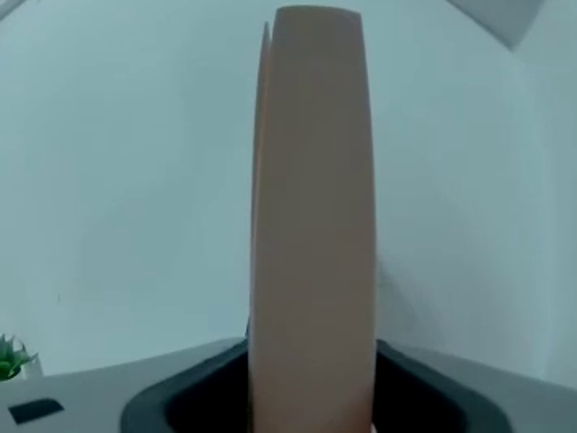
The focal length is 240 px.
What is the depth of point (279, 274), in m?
0.073
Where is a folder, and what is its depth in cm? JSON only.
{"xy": [313, 286], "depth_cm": 7.3}
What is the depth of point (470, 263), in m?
0.297
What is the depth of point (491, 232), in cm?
30.1
